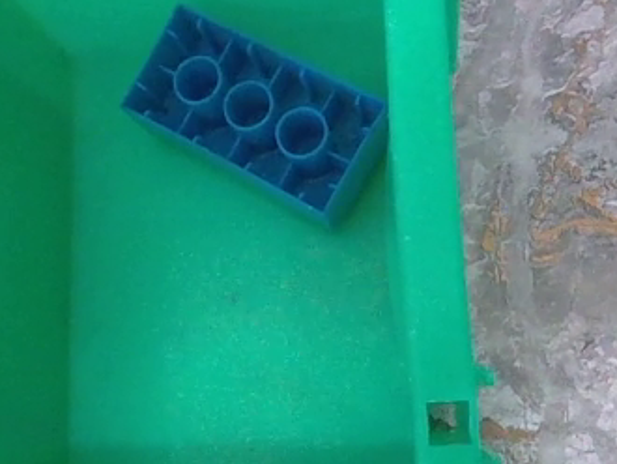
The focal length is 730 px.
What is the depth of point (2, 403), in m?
0.179
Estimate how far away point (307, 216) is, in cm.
20.1
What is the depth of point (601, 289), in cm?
18.5
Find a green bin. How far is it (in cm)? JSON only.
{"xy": [133, 390], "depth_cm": 20.8}
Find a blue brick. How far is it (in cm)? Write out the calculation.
Position in the image: (283, 124)
Edge pixels: (153, 50), (369, 171)
Span in pixels = √((369 - 153)² + (171 - 50)²) = 248 px
True span ≈ 6.6 cm
Distance from the camera = focal length · true span / span in pixels = 730 · 6.6 / 248 = 19.4 cm
